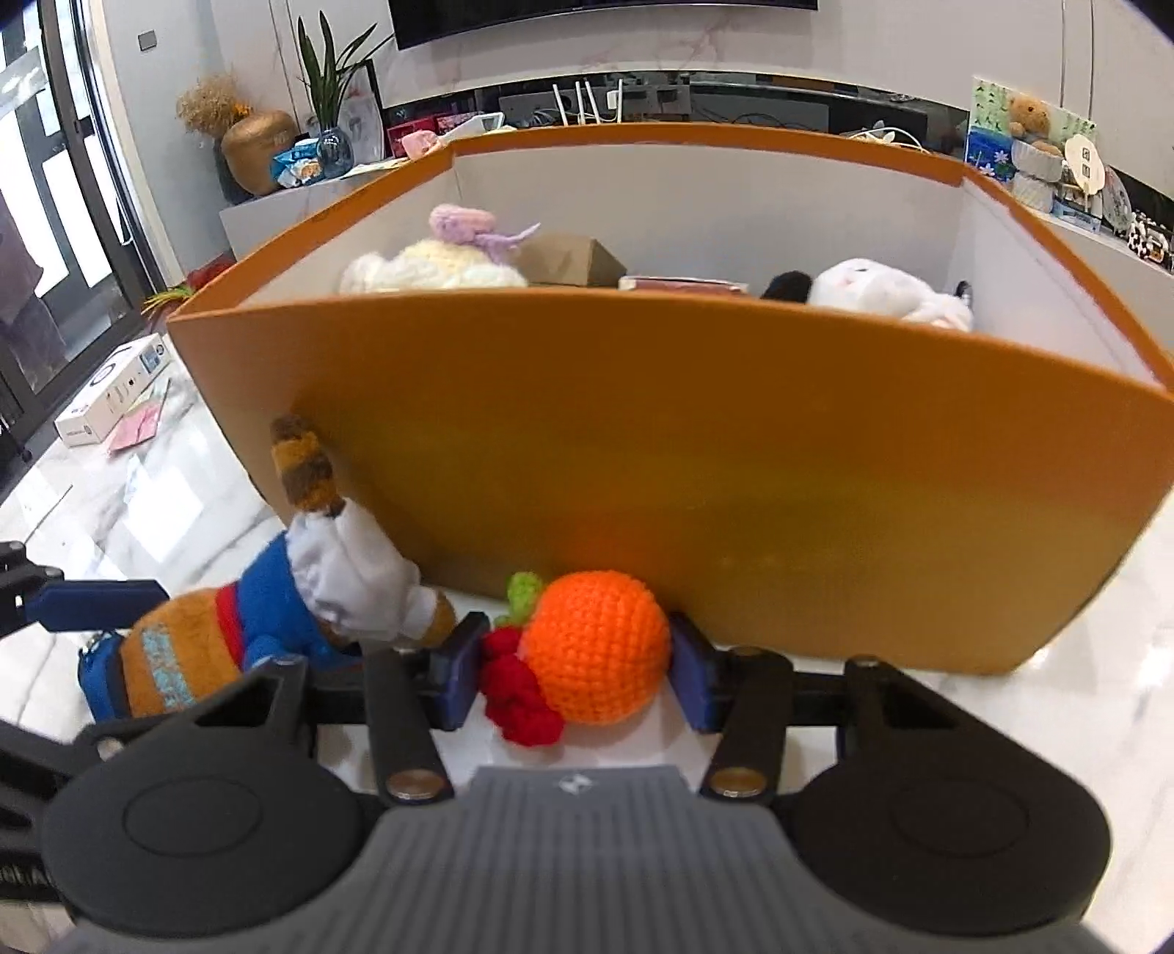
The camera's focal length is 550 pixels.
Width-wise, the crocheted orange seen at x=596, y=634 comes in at 0.032 m.
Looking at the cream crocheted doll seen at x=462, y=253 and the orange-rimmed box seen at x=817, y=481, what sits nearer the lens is the orange-rimmed box.
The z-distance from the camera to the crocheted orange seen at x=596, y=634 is 0.113 m.
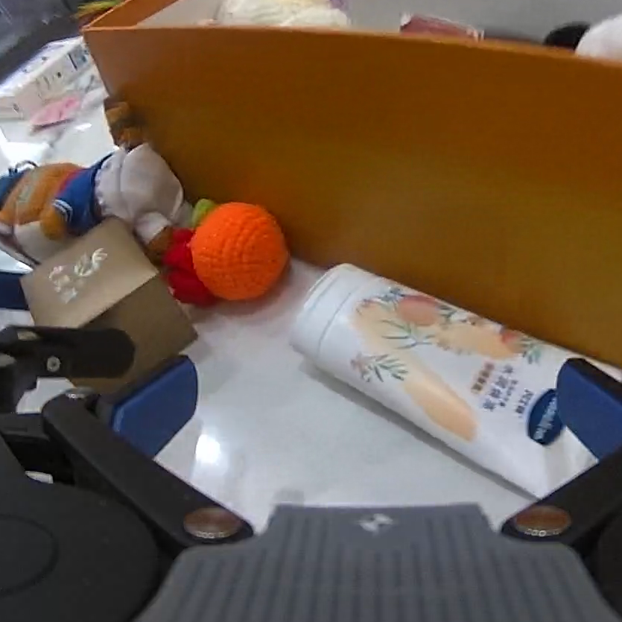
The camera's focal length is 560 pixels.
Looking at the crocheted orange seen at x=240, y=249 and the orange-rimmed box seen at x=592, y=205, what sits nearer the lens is the orange-rimmed box.
